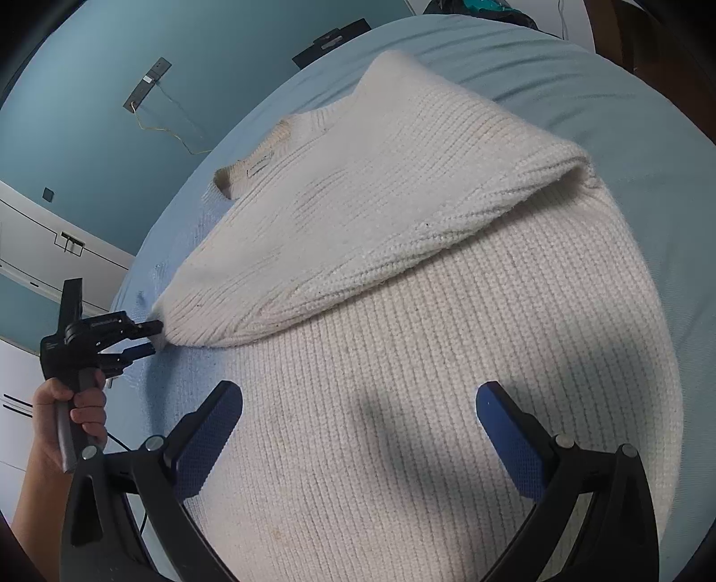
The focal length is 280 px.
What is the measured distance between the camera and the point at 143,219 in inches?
51.17

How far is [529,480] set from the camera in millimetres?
58

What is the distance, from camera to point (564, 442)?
0.188 ft

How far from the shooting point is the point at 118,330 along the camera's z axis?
19.3cm

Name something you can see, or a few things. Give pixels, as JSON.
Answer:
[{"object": "teal wall", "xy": [90, 90]}]
